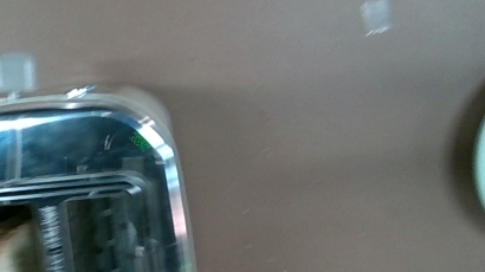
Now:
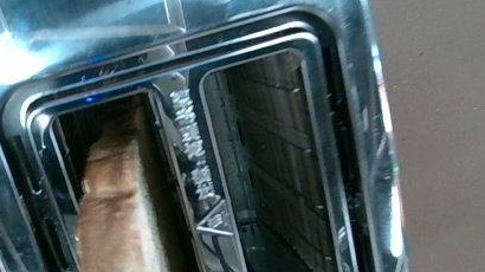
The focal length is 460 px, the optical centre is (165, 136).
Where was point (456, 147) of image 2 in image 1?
[342, 263]
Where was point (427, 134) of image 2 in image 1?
[318, 247]
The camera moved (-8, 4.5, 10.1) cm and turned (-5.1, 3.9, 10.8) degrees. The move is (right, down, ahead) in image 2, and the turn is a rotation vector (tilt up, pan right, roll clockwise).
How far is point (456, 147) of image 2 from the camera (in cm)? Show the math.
Same point in image 1: (342, 263)
Lens distortion: small
Corrected for the turn = (342, 263) rotated by (5.1, -3.9, -10.8) degrees = (320, 187)
Disparity in x = 320 - 456 = -136 px
Pixels from centre = 320 - 165 = 155 px
Depth = (focal length * move right - pixels from centre * move ahead) / disparity = (460 * (-8) - 155 * 10.1) / (-136) = (-3680 - 1565.5) / (-136) = -5245.5 / (-136) = 38.6 cm
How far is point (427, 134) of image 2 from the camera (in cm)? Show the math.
Same point in image 1: (318, 247)
Lens distortion: small
Corrected for the turn = (318, 247) rotated by (5.1, -3.9, -10.8) degrees = (296, 176)
Disparity in x = 296 - 427 = -131 px
Pixels from centre = 296 - 165 = 131 px
Depth = (focal length * move right - pixels from centre * move ahead) / disparity = (460 * (-8) - 131 * 10.1) / (-131) = (-3680 - 1323.1) / (-131) = -5003.1 / (-131) = 38.2 cm
